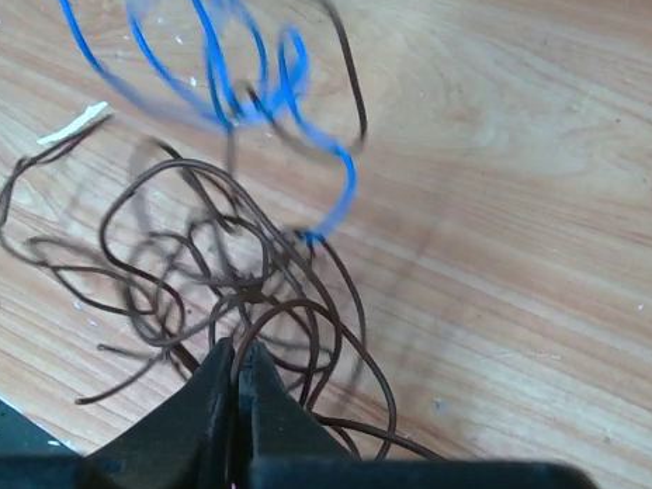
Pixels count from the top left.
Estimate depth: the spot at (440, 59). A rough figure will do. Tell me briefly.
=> Roughly 22 cm from the viewpoint.
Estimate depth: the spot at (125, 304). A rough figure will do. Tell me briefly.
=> Roughly 22 cm from the viewpoint.
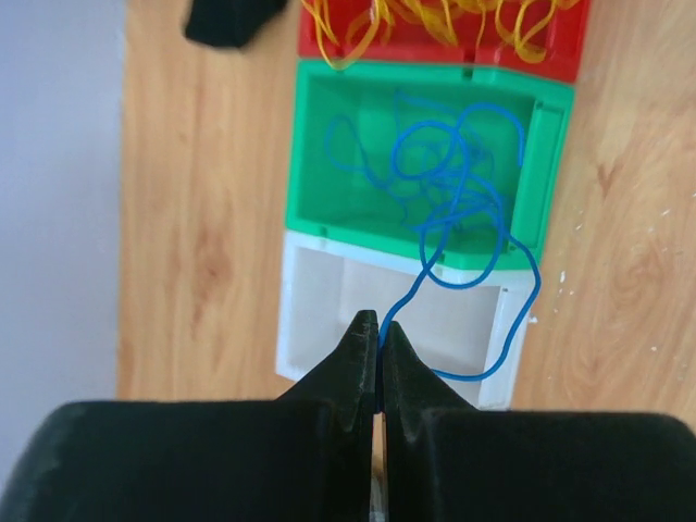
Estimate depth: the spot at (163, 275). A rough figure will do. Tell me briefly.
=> Roughly 56 cm from the viewpoint.
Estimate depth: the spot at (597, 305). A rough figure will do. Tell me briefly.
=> Roughly 33 cm from the viewpoint.
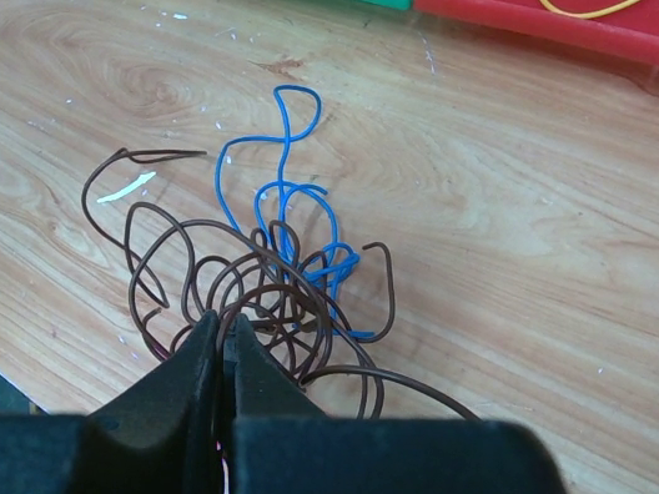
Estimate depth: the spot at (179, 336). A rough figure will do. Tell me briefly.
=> Roughly 23 cm from the viewpoint.
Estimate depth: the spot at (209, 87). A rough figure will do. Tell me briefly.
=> Roughly 28 cm from the viewpoint.
